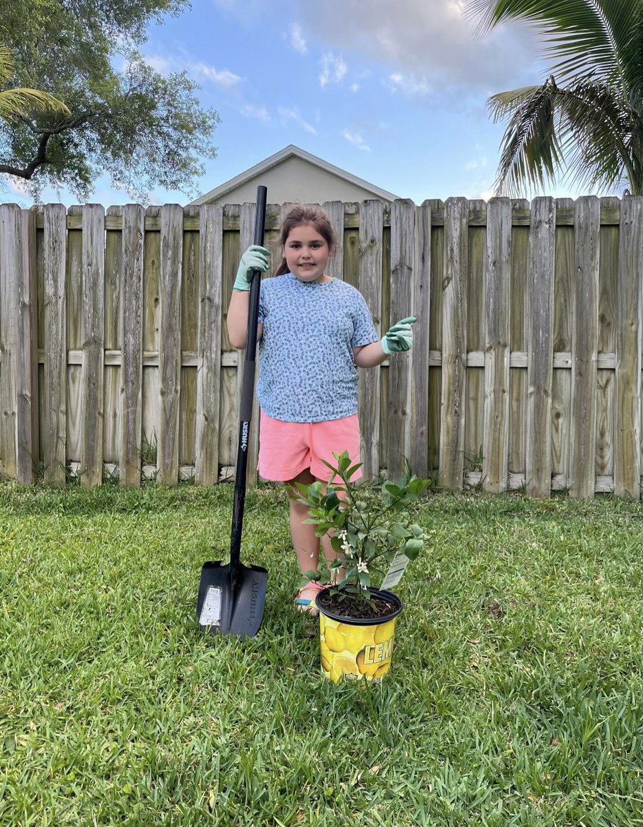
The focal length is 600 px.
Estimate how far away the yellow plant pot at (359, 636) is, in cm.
181.3
